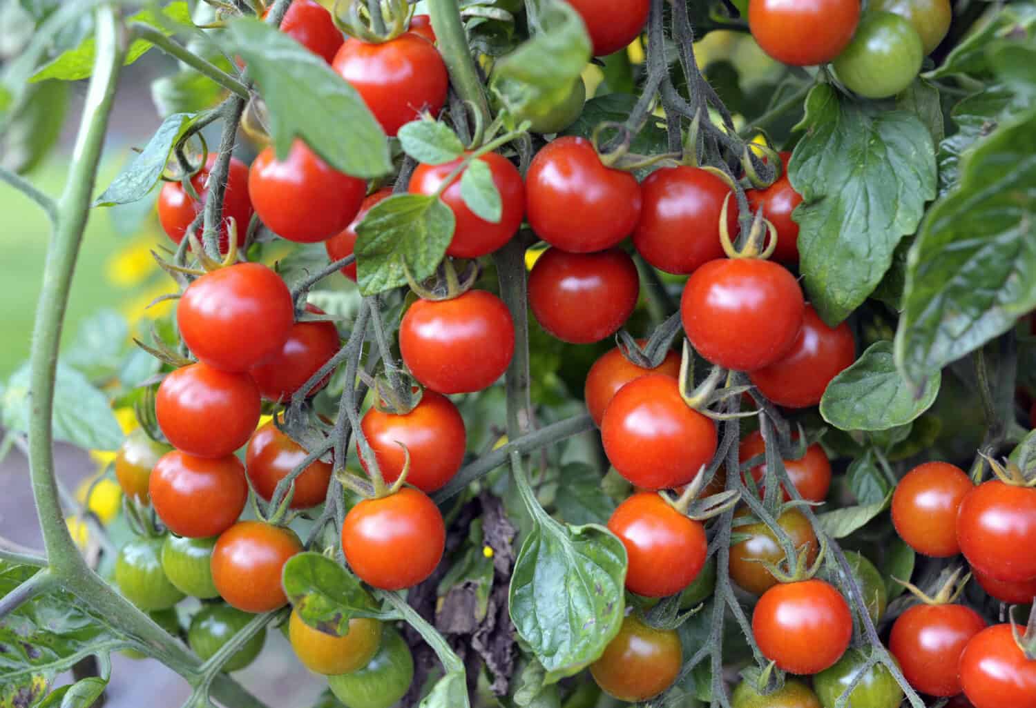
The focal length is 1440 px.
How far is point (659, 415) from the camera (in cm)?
38.0
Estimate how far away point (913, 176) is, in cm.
38.2
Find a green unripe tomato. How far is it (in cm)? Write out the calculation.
Location: (880, 56)
Opposite edges: (853, 90), (907, 22)
Apparent size = √((907 - 853)² + (90 - 22)²) = 87 px
Actual size ≈ 2.3 cm
Distance from the camera = focal length · actual size / apparent size = 1440 · 2.3 / 87 = 38.1 cm
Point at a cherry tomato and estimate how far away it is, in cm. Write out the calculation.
Location: (742, 312)
Opposite edges: (679, 304), (802, 320)
Apparent size = √((802 - 679)² + (320 - 304)²) = 124 px
Actual size ≈ 3.1 cm
Distance from the camera = focal length · actual size / apparent size = 1440 · 3.1 / 124 = 36.0 cm
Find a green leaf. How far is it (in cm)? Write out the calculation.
Location: (855, 196)
Opposite edges: (834, 324), (869, 105)
Apparent size = √((869 - 834)² + (324 - 105)²) = 222 px
Actual size ≈ 5.9 cm
Distance from the camera = focal length · actual size / apparent size = 1440 · 5.9 / 222 = 38.3 cm
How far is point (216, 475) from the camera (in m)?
0.406
